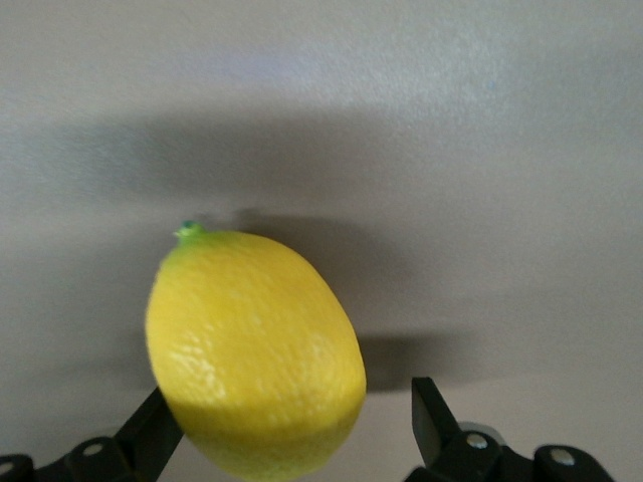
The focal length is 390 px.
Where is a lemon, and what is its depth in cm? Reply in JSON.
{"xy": [255, 351], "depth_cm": 10.7}
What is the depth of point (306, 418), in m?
0.11
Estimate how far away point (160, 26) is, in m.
0.13
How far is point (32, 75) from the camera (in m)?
0.13
